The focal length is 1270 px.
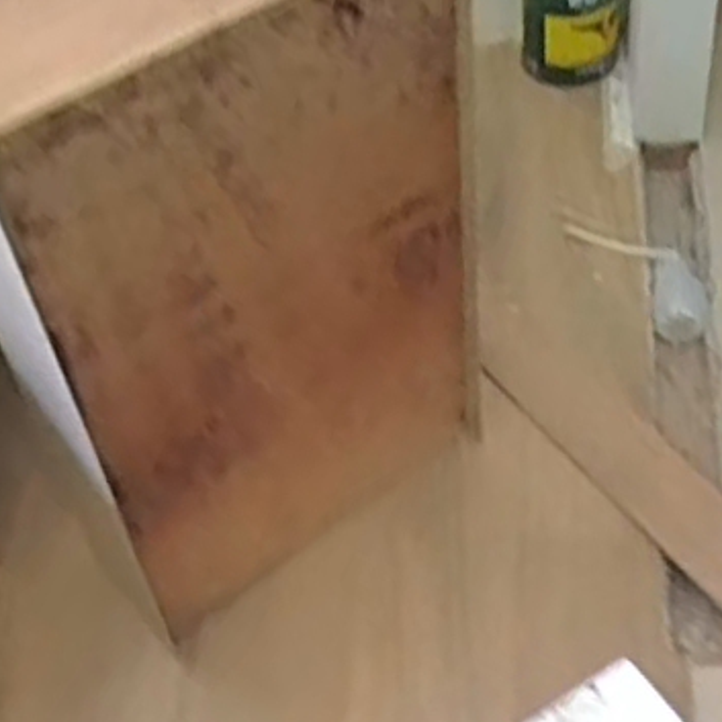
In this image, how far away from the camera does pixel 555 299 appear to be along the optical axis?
1784mm

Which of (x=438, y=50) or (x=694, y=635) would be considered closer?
(x=438, y=50)

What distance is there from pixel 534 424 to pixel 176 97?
0.737 metres

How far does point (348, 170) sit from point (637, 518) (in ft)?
1.913

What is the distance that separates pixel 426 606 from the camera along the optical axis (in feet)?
4.840

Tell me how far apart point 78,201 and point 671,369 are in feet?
3.066

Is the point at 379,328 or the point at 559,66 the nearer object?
the point at 379,328

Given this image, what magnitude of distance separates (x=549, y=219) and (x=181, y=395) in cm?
77.1

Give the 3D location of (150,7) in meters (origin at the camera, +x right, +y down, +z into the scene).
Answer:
(-0.175, -0.295, 1.093)

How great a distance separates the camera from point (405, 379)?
4.940ft

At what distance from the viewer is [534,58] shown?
2.136 meters

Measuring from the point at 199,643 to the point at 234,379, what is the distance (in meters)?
0.337

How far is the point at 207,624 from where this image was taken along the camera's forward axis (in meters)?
1.473

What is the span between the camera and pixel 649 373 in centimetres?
170.9

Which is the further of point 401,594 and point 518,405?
point 518,405

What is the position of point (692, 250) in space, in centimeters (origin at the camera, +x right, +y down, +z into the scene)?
(48.7, -16.2, 185.9)

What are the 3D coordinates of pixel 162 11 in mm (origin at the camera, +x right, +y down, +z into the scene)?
(-164, -290, 1087)

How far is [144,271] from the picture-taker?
3.828 ft

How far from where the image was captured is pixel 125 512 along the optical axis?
1.324 metres

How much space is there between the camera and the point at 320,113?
1199 mm

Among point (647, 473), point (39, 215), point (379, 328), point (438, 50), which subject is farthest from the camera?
point (647, 473)

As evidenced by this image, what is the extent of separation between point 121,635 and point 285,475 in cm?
33.8

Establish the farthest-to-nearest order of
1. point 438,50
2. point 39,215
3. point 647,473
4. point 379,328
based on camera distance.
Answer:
point 647,473
point 379,328
point 438,50
point 39,215
